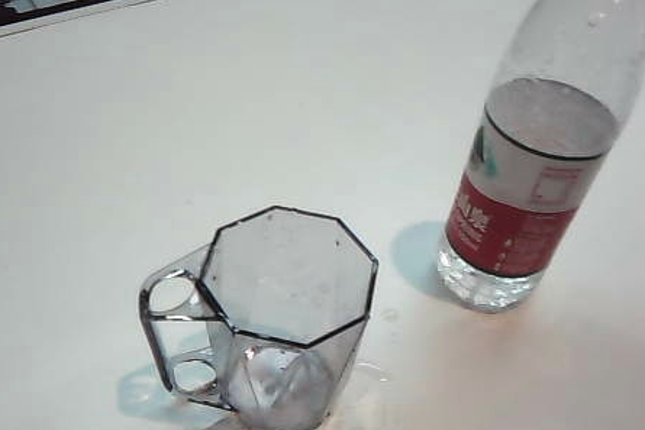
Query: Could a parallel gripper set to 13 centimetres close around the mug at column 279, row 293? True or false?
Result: True.
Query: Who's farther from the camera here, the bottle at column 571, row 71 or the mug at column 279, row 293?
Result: Checking the bottle at column 571, row 71 against the mug at column 279, row 293, the farther from the camera turns out to be the mug.
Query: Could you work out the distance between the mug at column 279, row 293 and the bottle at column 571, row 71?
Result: As the crow flies, the mug at column 279, row 293 to the bottle at column 571, row 71 is 17.5 centimetres.
